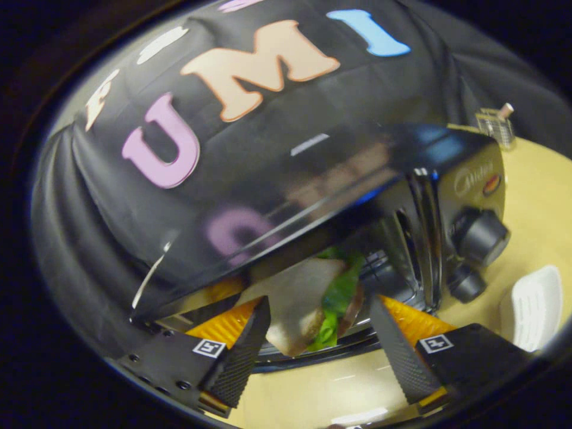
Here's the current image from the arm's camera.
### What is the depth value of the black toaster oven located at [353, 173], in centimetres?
Roughly 8.2 cm.

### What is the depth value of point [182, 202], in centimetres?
Roughly 60.0 cm.

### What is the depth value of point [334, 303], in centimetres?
Roughly 13.0 cm.

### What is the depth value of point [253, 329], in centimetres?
Roughly 9.7 cm.

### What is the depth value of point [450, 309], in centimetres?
Roughly 12.9 cm.

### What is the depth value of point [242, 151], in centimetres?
Roughly 51.6 cm.

